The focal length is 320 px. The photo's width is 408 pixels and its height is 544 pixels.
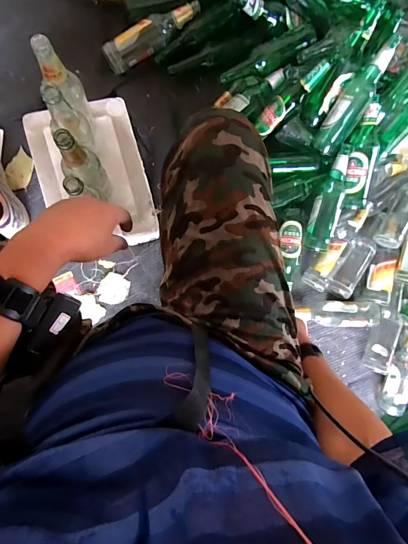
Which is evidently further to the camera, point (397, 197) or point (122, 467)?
point (397, 197)

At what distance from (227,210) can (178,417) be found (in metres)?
0.270

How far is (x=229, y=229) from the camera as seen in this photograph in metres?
0.427

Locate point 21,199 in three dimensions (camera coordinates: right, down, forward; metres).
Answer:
(-0.473, -0.187, 0.840)

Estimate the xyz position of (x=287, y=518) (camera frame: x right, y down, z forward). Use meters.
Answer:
(0.044, 0.131, 0.170)

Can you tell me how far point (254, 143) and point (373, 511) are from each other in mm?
419

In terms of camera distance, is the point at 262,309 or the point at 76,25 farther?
the point at 76,25

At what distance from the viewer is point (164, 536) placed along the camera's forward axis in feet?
0.594

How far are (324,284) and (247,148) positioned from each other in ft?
1.790

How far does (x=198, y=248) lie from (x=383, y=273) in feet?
2.201

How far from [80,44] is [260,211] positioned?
76.8 centimetres

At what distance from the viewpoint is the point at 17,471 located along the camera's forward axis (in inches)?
9.50

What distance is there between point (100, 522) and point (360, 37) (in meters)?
0.938

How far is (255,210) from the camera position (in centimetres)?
43.2

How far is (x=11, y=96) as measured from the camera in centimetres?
82.3

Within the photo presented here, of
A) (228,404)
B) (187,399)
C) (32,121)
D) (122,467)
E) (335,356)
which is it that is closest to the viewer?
(122,467)

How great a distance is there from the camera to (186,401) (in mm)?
259

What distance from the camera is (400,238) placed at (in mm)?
843

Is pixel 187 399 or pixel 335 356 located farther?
pixel 335 356

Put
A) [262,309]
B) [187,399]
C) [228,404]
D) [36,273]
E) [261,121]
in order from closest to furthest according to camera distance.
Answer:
[187,399]
[228,404]
[36,273]
[262,309]
[261,121]

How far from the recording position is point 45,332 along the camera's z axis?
1.186 ft

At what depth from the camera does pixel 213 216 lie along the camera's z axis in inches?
17.20

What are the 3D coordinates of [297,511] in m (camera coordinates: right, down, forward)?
(0.051, 0.129, 0.174)
